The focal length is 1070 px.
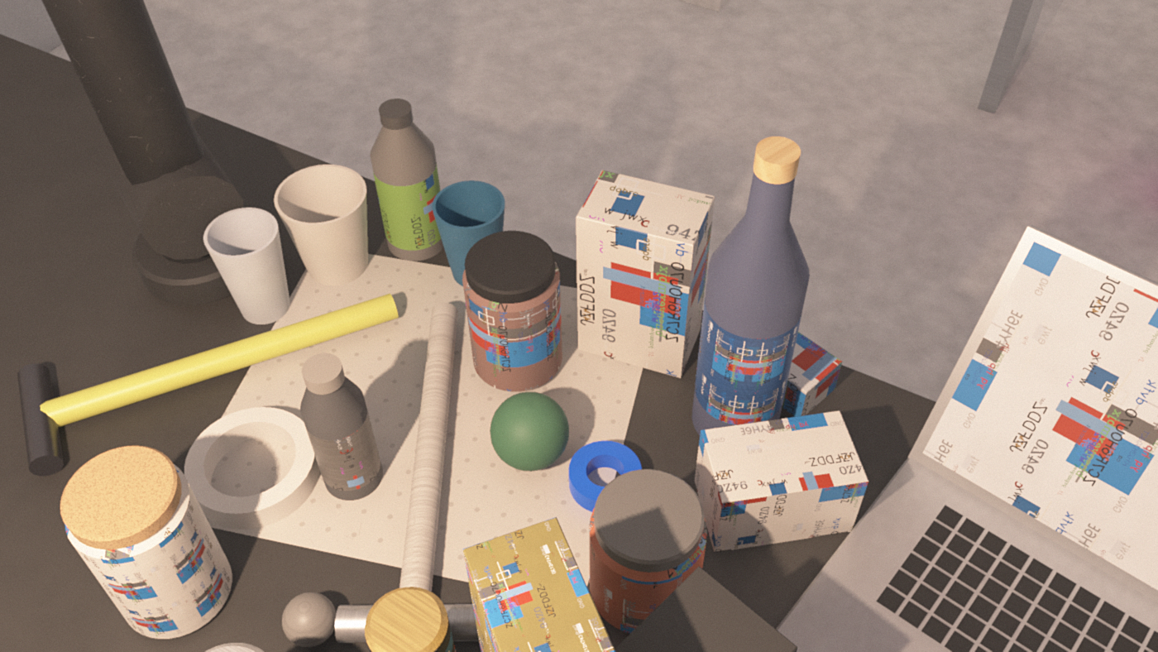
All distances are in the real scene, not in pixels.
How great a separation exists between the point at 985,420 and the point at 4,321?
90.3 cm

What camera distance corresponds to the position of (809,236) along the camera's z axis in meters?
2.386

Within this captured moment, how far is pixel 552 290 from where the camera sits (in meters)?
0.901

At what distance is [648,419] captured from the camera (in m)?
0.952

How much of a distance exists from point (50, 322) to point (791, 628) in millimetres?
745

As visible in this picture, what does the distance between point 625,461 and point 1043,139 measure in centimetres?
209.8

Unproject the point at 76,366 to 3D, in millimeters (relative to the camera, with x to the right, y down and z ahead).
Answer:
(-468, 38, 999)

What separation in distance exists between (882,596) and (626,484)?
0.223 meters

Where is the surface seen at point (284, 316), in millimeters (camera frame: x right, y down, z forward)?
(-285, -9, 1039)

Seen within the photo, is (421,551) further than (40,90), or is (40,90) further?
(40,90)

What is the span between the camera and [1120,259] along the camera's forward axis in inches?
91.63

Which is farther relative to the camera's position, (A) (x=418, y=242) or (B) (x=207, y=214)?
(A) (x=418, y=242)

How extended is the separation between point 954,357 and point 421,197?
1.450 m

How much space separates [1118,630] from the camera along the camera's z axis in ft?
2.630

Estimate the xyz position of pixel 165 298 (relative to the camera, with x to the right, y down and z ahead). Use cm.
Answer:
(-40.3, -2.7, 104.5)

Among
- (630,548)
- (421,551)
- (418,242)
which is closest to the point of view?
(630,548)

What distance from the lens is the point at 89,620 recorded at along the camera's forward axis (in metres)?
0.829

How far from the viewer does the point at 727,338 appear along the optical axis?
32.51 inches

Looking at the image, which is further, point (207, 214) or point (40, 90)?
point (40, 90)

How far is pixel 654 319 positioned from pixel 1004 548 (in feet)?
1.106

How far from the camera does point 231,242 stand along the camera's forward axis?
3.304 ft

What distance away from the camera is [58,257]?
43.16 inches

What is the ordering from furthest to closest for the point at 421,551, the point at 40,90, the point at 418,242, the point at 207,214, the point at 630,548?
the point at 40,90
the point at 418,242
the point at 207,214
the point at 421,551
the point at 630,548
